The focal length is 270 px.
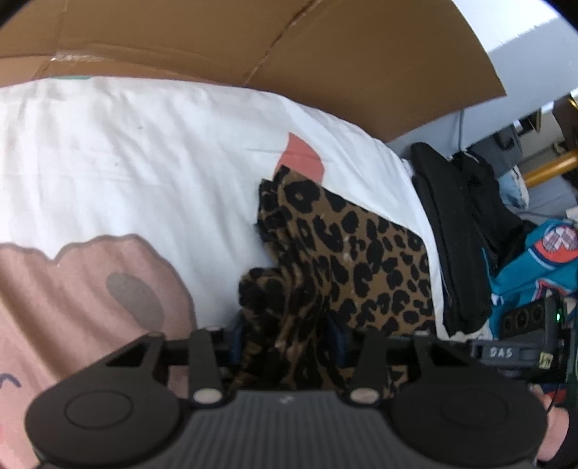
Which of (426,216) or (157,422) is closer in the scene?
(157,422)

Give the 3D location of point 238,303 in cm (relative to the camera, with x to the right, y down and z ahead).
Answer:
(-3.1, 3.0, 16.2)

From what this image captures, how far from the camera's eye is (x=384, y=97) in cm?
27.3

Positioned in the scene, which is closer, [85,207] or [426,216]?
[85,207]

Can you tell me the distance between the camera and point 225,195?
0.180 metres

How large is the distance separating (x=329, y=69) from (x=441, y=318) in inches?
13.10

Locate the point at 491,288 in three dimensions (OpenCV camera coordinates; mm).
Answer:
(454, 77, 468)

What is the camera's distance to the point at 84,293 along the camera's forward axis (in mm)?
109

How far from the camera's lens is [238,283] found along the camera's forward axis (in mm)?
164

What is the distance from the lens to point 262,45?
192 mm

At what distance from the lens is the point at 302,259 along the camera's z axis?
0.169 meters

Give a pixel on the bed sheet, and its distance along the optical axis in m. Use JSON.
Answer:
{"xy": [145, 162], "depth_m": 0.151}

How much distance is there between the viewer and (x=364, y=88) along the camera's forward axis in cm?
25.6

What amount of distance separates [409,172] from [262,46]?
284mm

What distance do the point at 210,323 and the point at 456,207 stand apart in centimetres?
40.8

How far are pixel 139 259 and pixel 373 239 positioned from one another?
0.179 m

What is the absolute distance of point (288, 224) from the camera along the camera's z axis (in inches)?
6.96

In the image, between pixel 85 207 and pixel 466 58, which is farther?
pixel 466 58
